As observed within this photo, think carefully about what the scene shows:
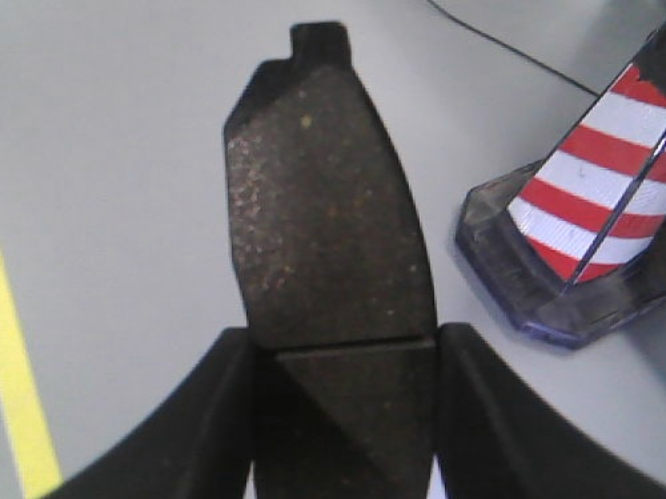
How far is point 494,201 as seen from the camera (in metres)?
1.304

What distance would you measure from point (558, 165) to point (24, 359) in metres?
0.945

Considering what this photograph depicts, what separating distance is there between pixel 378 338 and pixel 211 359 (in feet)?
0.108

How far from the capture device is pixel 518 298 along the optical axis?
3.923 ft

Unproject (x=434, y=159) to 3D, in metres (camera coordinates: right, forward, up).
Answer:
(0.223, 1.427, 0.199)

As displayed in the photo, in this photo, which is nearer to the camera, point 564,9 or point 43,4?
point 43,4

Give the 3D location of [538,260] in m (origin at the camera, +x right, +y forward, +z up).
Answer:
(0.382, 1.219, -0.019)

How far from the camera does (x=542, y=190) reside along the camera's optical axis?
117.1 cm

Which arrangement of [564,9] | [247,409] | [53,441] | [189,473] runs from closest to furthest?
[189,473]
[247,409]
[53,441]
[564,9]

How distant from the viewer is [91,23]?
5.049ft

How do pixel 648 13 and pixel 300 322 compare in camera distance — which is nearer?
pixel 300 322

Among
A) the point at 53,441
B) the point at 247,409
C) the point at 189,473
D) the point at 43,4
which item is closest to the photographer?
the point at 189,473

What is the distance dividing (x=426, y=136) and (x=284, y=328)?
1373mm

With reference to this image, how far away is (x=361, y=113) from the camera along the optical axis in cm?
13.4

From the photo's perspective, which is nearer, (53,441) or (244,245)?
(244,245)

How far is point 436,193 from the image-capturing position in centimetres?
137.7

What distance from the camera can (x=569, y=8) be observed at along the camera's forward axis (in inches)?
69.55

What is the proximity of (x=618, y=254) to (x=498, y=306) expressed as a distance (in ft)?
0.755

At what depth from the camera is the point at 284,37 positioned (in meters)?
1.579

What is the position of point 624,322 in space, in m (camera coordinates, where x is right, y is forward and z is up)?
(0.528, 1.202, -0.132)

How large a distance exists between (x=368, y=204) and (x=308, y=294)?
0.022 metres

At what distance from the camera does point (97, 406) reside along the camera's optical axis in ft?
3.516

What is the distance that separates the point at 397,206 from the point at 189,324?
3.482 ft
